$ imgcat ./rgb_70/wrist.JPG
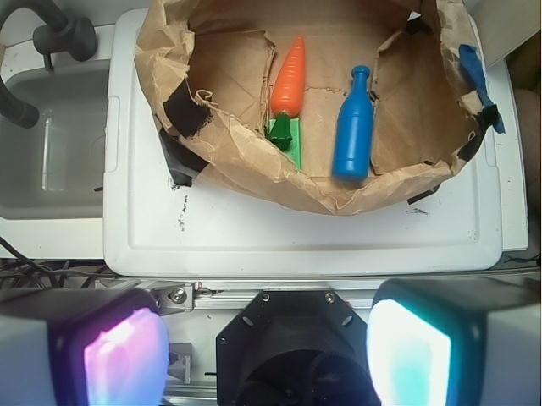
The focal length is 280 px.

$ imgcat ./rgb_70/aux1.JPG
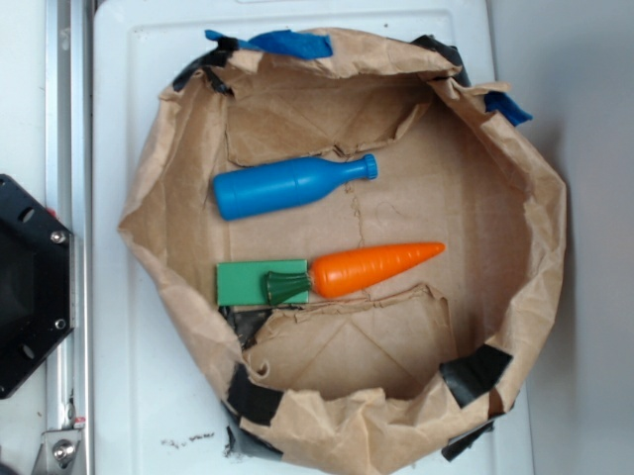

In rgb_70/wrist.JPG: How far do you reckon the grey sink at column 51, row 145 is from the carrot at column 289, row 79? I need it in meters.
0.295

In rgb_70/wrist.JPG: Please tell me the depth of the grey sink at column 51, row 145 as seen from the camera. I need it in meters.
0.328

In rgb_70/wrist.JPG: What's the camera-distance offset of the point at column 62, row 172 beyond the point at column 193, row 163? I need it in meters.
0.117

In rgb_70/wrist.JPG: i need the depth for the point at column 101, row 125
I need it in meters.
0.326

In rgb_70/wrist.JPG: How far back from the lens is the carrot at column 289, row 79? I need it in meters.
0.263

